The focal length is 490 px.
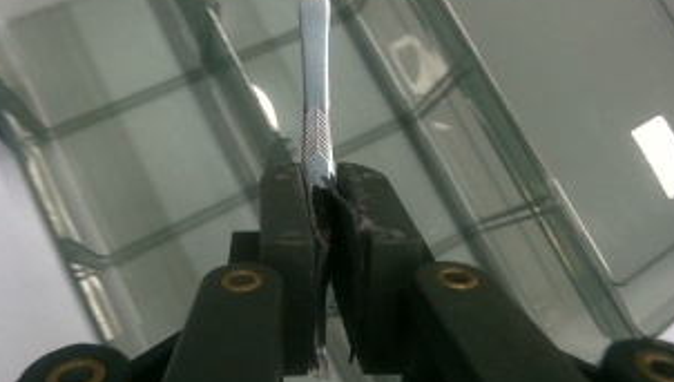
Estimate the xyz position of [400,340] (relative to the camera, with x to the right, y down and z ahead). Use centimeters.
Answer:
(1.1, 2.6, 8.4)

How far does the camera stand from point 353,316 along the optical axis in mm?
86

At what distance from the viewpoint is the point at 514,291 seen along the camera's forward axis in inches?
7.10

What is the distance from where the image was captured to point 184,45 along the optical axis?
17.6 centimetres

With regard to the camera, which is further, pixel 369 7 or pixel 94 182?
pixel 369 7

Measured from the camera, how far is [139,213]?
0.158 meters

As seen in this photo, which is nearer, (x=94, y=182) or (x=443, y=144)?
(x=94, y=182)

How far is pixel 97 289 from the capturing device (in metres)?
0.149

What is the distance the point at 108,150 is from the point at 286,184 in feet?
0.305

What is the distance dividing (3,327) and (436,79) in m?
0.175

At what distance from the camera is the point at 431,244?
180mm

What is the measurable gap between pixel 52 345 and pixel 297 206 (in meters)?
0.108

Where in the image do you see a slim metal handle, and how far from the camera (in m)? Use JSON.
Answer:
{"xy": [313, 83], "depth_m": 0.102}

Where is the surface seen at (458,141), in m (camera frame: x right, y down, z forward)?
(0.045, -0.018, 0.190)

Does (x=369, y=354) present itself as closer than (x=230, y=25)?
Yes

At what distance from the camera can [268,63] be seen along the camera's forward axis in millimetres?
183

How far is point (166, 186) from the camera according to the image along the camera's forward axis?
16.2cm

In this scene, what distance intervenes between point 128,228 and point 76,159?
0.030 meters
